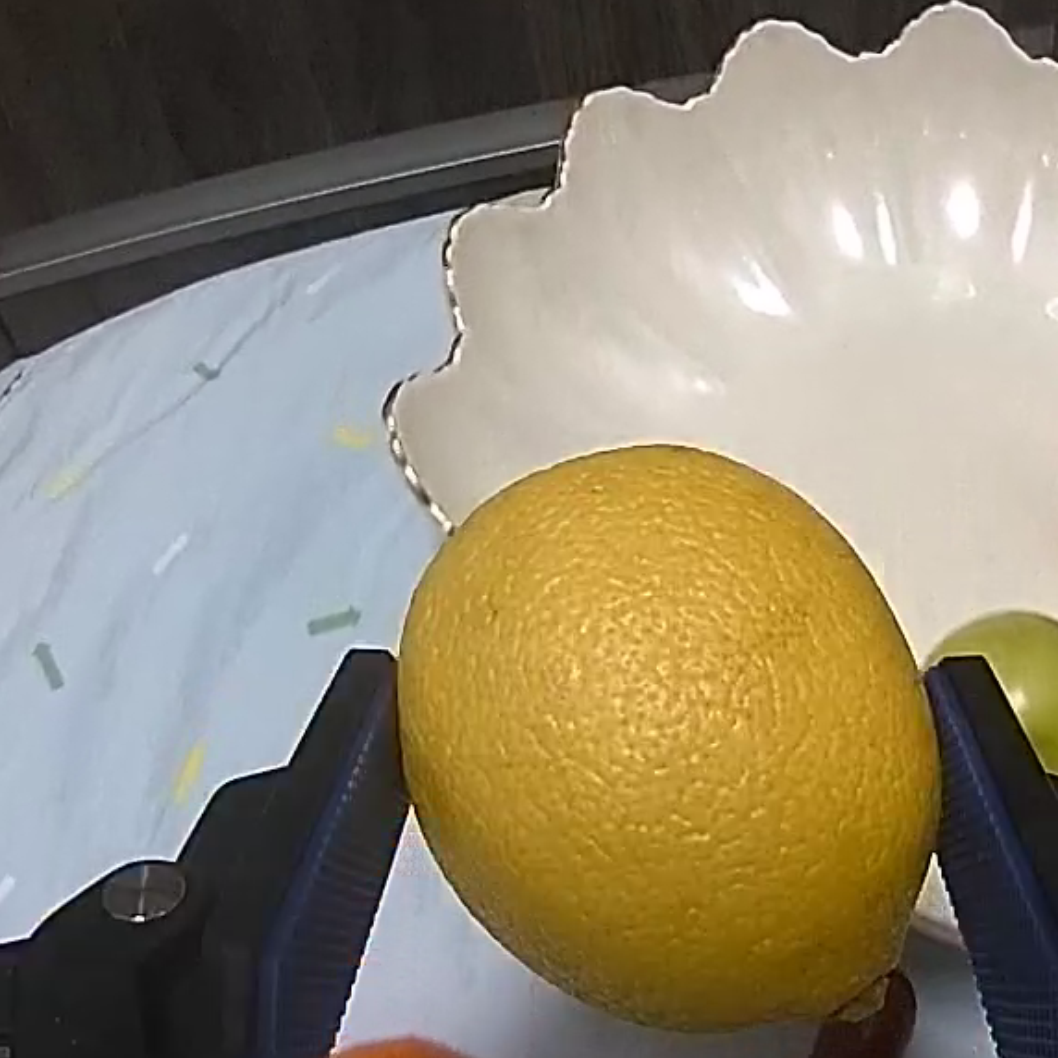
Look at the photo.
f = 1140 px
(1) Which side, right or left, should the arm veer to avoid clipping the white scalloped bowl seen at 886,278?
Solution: Left
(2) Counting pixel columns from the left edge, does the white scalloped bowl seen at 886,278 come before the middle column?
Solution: No
